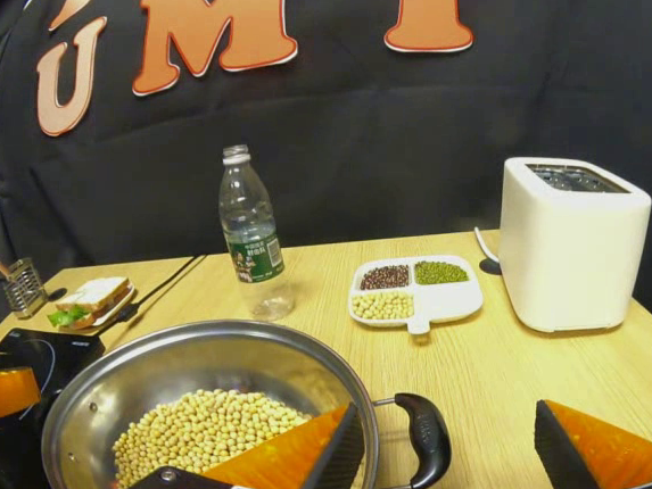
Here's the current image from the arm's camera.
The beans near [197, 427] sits 25.4 centimeters from the camera.
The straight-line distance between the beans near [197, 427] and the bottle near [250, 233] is 24.0 centimeters.
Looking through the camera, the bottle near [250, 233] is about 41.2 centimeters away.
